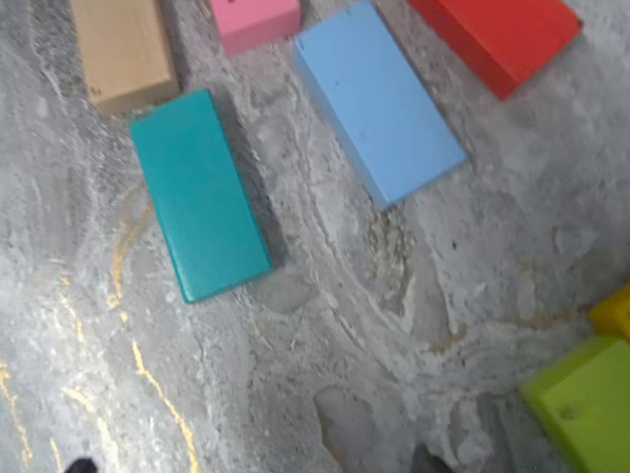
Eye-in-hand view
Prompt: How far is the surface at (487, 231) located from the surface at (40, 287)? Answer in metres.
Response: 0.15 metres

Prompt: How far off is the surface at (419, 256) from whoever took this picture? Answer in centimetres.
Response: 17 centimetres

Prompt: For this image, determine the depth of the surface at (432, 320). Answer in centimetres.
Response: 16 centimetres

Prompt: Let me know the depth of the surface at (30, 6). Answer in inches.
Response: 7 inches

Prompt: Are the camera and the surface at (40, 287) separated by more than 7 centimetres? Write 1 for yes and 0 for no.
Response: 1

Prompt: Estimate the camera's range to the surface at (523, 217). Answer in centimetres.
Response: 17 centimetres

